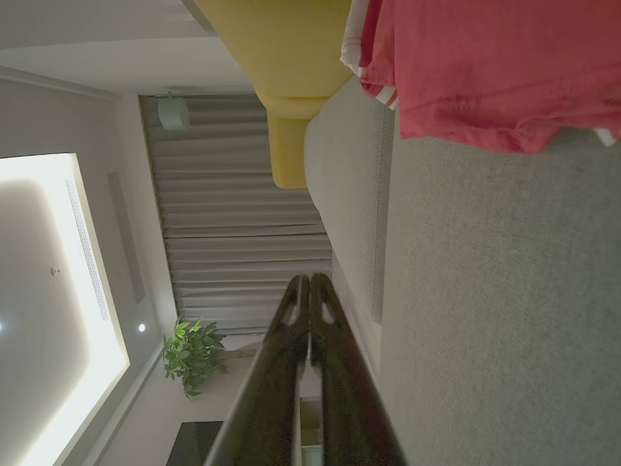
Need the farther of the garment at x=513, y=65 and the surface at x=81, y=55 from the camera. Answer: the surface at x=81, y=55
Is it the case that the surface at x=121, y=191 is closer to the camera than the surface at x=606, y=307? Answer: no
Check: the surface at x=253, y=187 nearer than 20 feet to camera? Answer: yes
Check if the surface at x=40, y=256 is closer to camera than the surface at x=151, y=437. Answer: yes
